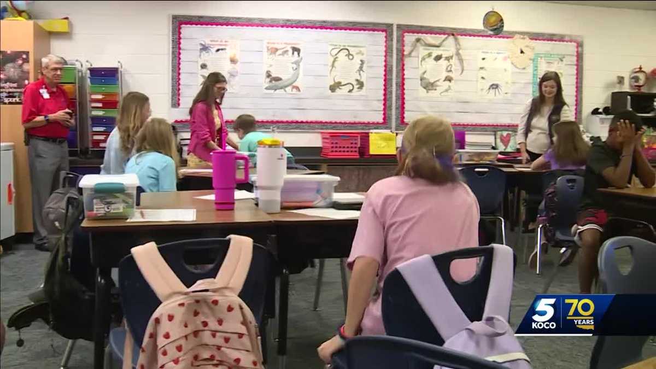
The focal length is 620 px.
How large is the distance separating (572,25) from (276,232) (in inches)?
58.4

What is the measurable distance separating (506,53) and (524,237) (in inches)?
33.5

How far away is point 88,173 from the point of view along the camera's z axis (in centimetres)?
462

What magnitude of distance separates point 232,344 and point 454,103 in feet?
7.16

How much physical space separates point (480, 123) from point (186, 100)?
2.88 meters

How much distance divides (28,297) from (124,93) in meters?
2.25

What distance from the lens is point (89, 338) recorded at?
84.5 inches

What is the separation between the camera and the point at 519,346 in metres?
1.26

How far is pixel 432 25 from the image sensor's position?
4.00 m

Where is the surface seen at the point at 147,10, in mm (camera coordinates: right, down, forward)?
(-1482, -1426, 5055)

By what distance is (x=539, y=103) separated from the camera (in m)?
2.44

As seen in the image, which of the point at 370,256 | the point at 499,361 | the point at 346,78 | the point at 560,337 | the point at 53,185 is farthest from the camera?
the point at 346,78

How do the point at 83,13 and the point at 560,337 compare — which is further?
the point at 83,13

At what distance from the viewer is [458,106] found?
2975 millimetres

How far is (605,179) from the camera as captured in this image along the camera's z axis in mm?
2385

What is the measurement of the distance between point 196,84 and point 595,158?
11.7 feet

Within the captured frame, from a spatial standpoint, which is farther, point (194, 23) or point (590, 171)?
point (194, 23)

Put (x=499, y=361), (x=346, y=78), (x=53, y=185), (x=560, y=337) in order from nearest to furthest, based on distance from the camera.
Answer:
(x=499, y=361) → (x=560, y=337) → (x=53, y=185) → (x=346, y=78)

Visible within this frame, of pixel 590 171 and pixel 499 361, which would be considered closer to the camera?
pixel 499 361

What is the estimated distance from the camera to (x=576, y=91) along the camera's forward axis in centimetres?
232

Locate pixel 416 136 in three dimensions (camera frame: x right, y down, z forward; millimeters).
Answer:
(239, -129, 1654)

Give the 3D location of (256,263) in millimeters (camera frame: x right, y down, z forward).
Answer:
(-186, 207, 1608)

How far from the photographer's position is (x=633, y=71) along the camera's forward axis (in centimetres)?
222
